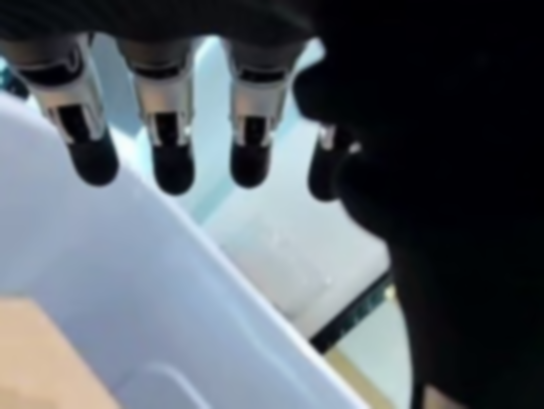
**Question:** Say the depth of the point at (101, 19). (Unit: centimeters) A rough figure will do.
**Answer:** 9cm.

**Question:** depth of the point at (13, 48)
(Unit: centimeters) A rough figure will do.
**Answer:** Estimated at 11cm.

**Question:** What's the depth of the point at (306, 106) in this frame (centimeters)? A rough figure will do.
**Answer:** The depth is 7cm.

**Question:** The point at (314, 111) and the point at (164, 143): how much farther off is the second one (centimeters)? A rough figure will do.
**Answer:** The gap is 12cm.

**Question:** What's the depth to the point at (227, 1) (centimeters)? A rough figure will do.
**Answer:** Looks like 8cm.

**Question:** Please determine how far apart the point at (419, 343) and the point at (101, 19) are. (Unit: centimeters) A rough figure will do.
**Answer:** Roughly 7cm in a straight line.

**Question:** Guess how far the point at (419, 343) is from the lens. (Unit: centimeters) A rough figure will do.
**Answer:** About 7cm.

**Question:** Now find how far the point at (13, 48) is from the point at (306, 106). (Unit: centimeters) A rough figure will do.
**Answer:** I get 7cm.

